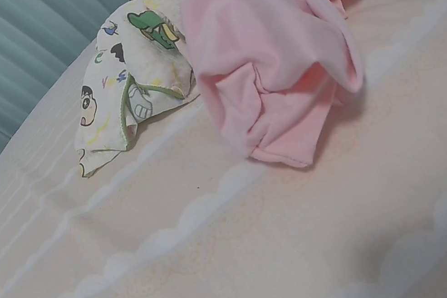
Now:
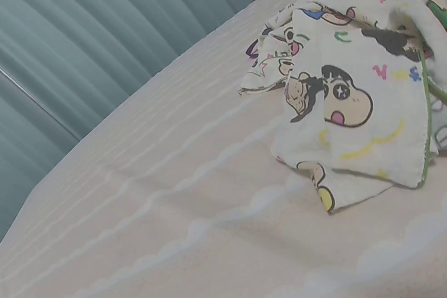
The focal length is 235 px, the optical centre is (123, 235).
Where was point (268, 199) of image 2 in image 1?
[70, 175]
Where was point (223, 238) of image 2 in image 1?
[50, 203]
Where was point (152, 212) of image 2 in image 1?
[29, 195]
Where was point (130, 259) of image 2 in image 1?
[17, 228]
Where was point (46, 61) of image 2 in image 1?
out of view
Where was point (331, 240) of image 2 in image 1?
[83, 192]
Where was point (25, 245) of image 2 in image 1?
out of view
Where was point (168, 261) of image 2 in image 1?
[30, 223]
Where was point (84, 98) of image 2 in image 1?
[7, 96]
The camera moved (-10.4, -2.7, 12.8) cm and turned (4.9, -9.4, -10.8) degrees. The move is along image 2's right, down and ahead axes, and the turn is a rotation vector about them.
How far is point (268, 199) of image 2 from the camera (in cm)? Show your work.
In image 1: (70, 175)
Lens distortion: too large to triangulate
Depth ≈ 14.3 cm
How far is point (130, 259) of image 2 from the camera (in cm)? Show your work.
In image 1: (17, 228)
Lens distortion: too large to triangulate
Depth ≈ 22.0 cm
